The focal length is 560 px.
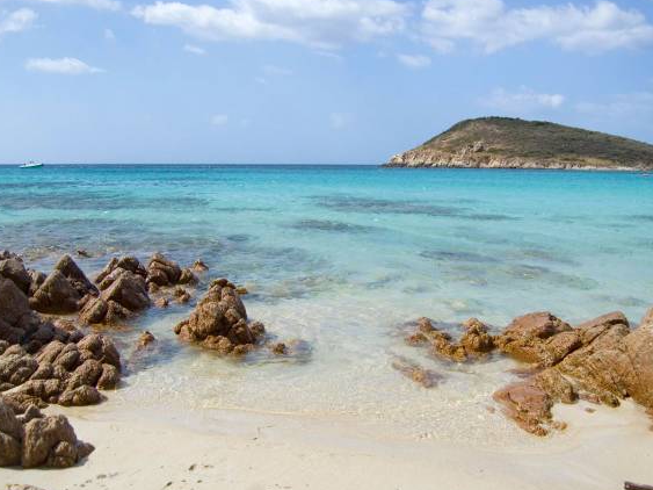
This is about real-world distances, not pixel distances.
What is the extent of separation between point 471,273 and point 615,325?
255 inches

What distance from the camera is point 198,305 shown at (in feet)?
34.0

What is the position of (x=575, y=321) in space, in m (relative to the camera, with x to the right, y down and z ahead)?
(5.08, 1.55, 11.41)

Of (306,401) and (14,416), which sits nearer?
(14,416)

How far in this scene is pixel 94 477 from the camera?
5304 mm

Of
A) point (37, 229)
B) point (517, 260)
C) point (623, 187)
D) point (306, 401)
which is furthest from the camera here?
point (623, 187)

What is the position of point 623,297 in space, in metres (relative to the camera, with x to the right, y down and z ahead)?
(6.99, 1.24, 13.19)

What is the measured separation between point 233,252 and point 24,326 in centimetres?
969

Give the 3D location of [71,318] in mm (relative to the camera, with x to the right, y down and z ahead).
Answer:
(-5099, 1475, 11234)

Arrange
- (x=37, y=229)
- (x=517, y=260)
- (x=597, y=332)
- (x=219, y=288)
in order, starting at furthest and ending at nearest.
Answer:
(x=37, y=229) → (x=517, y=260) → (x=219, y=288) → (x=597, y=332)

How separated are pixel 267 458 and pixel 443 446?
2.06 meters

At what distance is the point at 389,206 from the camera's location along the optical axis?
123ft

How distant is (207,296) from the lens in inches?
429

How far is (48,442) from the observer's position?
548cm

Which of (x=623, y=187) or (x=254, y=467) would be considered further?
(x=623, y=187)

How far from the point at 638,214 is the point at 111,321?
102 feet

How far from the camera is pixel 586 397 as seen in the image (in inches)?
306

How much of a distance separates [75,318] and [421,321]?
6839 millimetres

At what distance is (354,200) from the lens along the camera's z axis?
42.3 meters

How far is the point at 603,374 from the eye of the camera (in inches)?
317

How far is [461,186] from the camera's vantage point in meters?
61.2

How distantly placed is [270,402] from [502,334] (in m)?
4.73
